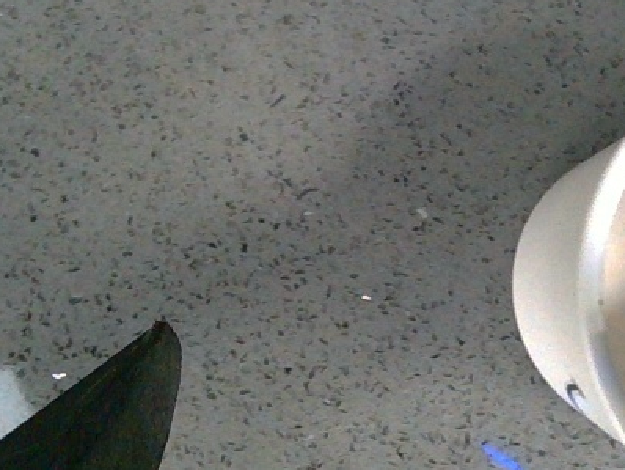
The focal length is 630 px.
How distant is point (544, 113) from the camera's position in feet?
0.628

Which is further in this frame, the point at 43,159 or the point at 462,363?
the point at 43,159

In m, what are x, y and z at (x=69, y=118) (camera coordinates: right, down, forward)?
(-0.078, -0.037, 0.208)

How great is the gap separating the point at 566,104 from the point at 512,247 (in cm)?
4.9

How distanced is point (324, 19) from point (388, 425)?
0.423 ft

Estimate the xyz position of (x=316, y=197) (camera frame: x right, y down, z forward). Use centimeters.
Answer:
(0.2, -1.2, 19.6)

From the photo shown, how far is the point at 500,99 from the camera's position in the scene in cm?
19.3

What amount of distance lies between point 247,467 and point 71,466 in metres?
0.124

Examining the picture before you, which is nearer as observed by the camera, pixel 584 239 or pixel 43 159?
pixel 584 239

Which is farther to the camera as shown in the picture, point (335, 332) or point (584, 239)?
point (335, 332)

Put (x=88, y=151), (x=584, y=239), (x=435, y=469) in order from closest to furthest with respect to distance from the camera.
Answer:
(x=584, y=239) → (x=435, y=469) → (x=88, y=151)

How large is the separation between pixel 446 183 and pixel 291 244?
0.170 ft

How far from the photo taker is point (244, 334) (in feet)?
0.639

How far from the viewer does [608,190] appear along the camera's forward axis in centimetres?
10.3

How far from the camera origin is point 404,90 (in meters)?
0.197

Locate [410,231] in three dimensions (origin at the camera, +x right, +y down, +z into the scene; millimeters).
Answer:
(30, -1, 192)

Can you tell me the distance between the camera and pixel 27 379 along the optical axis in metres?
0.199

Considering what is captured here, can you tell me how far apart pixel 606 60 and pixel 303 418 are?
147mm

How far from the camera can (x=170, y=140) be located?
0.203 m

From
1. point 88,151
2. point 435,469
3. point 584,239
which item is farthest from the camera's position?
point 88,151

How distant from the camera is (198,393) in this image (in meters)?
0.195

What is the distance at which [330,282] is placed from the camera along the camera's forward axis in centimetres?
19.3

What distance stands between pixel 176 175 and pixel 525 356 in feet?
0.398
